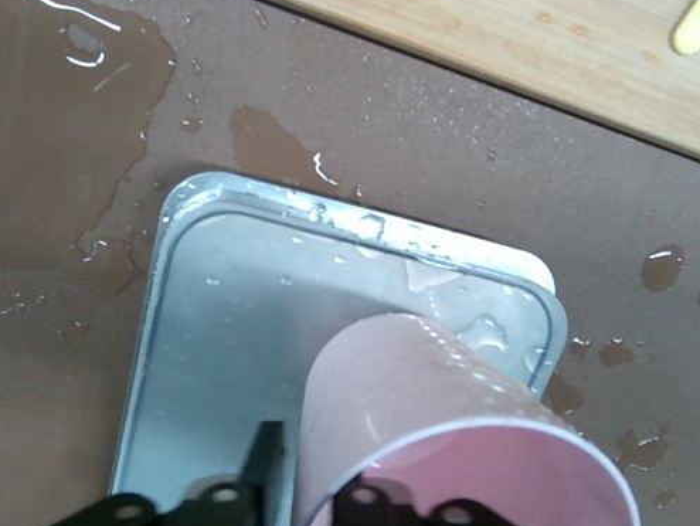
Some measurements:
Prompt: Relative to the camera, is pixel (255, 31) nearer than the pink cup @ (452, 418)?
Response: no

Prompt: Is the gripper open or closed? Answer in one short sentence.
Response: It is mostly closed, with a small gap between its fingers.

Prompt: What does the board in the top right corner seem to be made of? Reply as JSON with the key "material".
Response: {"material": "wood"}

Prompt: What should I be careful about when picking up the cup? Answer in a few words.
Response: Grip firmly; it's wet and may slip.

